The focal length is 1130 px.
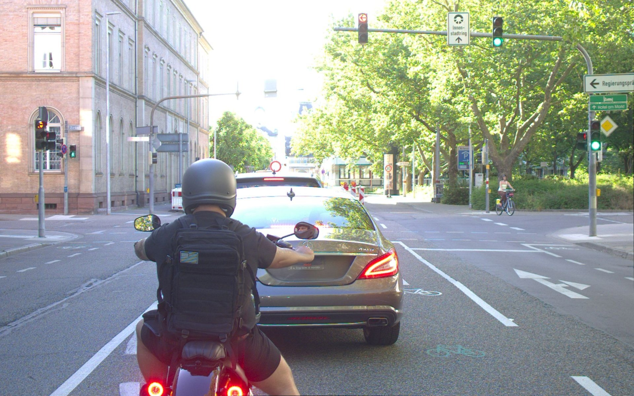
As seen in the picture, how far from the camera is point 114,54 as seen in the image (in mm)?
51346

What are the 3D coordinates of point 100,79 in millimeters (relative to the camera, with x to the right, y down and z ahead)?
(-9148, -4872, 48286)

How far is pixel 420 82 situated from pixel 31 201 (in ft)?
100

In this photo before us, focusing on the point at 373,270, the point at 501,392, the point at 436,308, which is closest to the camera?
the point at 501,392

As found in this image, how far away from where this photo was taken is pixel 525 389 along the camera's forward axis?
8.31 metres

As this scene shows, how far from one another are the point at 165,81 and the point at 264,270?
6232 cm

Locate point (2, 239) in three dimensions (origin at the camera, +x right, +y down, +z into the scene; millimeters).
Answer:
(-7844, 1132, 28404)

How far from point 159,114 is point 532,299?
5084cm

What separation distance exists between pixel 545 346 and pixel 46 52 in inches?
1624

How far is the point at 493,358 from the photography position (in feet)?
32.1

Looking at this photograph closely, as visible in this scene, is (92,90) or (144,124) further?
(144,124)

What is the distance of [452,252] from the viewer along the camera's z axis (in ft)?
78.8

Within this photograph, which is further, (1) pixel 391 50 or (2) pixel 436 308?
(1) pixel 391 50

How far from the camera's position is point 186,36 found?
76.4 meters

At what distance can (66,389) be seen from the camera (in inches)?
327

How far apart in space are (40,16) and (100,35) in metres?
2.69

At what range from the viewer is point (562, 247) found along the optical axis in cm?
2641

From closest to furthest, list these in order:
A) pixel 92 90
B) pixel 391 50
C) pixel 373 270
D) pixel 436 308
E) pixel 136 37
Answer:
pixel 373 270 → pixel 436 308 → pixel 92 90 → pixel 136 37 → pixel 391 50

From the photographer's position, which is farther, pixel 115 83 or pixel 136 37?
pixel 136 37

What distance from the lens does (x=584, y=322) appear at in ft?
40.6

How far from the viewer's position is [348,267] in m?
9.08

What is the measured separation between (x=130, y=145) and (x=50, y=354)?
47188 millimetres

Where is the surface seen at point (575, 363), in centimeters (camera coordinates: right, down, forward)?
(220, 142, 956)
